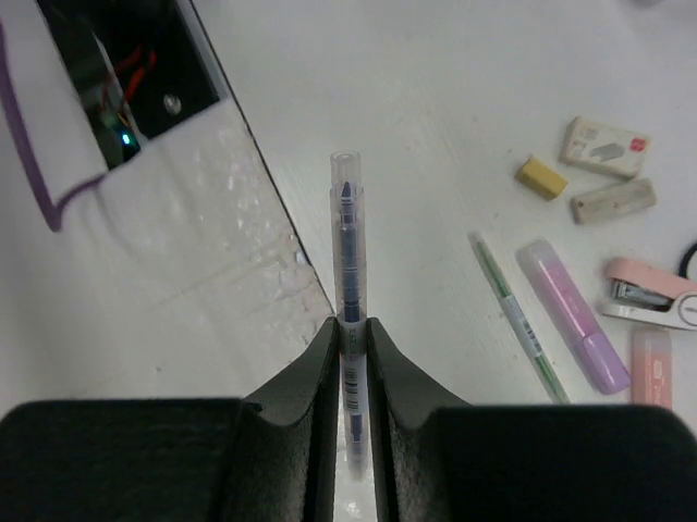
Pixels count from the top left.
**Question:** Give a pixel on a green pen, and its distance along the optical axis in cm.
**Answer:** (521, 318), 31.3 centimeters

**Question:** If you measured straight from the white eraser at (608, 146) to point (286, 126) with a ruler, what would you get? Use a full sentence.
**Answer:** Measured point to point, the white eraser at (608, 146) and point (286, 126) are 24.1 centimeters apart.

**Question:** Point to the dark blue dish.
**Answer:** There isn't a dark blue dish in this view.

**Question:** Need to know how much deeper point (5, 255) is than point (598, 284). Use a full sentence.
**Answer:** The range offset of point (5, 255) beyond point (598, 284) is 5.6 centimeters.

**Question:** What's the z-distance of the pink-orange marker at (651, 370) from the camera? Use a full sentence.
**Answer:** The pink-orange marker at (651, 370) lies at roughly 29.3 centimeters from the camera.

